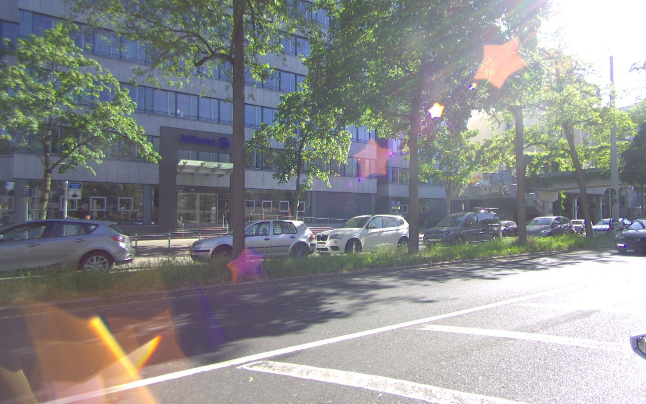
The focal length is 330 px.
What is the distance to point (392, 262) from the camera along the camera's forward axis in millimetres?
9993

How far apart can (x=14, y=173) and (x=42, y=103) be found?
1133 cm

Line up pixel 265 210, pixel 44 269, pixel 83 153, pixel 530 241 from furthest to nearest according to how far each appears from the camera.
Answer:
pixel 265 210 → pixel 83 153 → pixel 530 241 → pixel 44 269

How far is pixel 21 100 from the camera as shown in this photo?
15.1 meters

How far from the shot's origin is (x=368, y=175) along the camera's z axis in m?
37.2

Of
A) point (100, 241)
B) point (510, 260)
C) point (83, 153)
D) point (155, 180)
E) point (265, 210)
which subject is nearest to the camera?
point (100, 241)

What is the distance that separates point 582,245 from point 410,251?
10.7 meters

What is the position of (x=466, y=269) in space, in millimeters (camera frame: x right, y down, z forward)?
(3970, 1747, 9294)

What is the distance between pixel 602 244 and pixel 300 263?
16698mm

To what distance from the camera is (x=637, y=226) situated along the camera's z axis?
46.5 feet

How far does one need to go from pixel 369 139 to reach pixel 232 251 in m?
31.4

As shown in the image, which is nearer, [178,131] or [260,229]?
[260,229]

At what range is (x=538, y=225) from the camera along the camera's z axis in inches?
777

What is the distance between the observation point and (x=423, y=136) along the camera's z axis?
49.2 feet

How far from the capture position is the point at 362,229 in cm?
1270

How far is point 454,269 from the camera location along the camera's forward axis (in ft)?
30.8

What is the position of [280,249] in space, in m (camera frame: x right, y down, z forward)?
(-1.47, 1.41, 10.85)

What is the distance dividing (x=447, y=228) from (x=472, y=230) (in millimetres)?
1563

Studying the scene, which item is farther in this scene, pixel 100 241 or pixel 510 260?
pixel 510 260

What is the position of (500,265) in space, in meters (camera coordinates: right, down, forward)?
(5.27, 1.75, 9.97)

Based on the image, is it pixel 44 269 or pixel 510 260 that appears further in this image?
pixel 510 260

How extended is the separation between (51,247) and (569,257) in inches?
617

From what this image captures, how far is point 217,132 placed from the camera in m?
25.8
